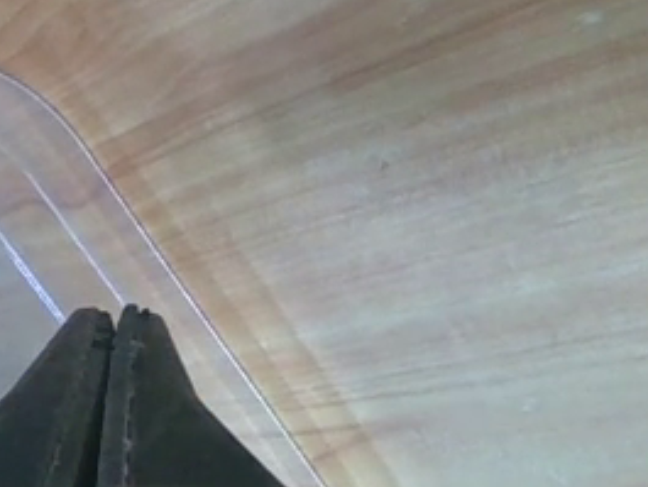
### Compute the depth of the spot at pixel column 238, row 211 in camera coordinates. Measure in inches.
Approximately 6.9 in.

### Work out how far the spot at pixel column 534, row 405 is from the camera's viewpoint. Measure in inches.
Somewhere near 6.9 in.

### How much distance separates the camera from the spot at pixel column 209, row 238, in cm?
Somewhere near 18.2 cm.

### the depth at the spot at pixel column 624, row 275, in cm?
Around 15.6 cm.

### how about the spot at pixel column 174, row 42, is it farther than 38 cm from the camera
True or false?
false

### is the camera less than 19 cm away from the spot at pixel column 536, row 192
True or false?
true

